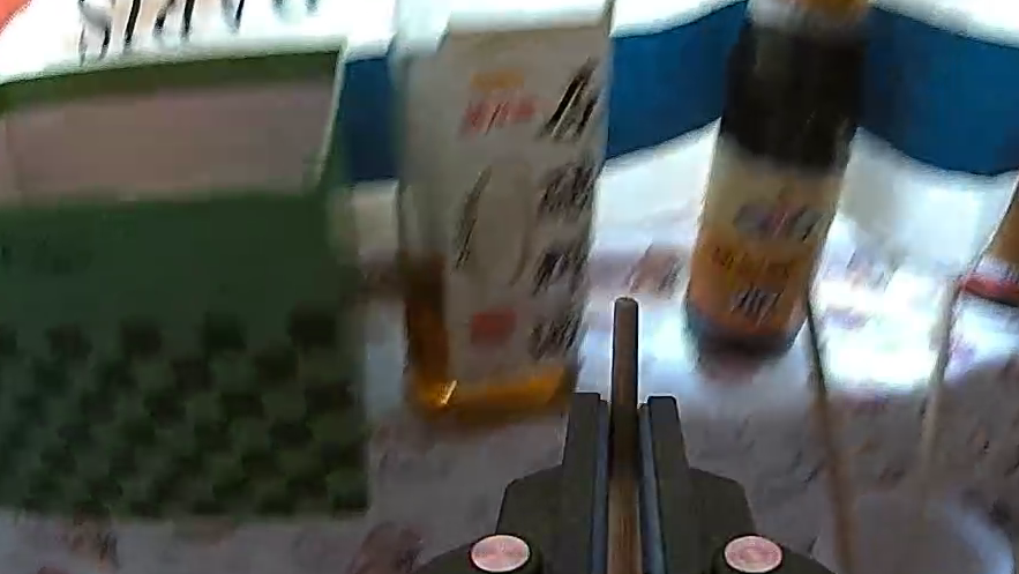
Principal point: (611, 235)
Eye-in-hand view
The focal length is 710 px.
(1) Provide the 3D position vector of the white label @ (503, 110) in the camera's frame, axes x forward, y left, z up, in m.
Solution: [0.208, 0.032, 0.037]
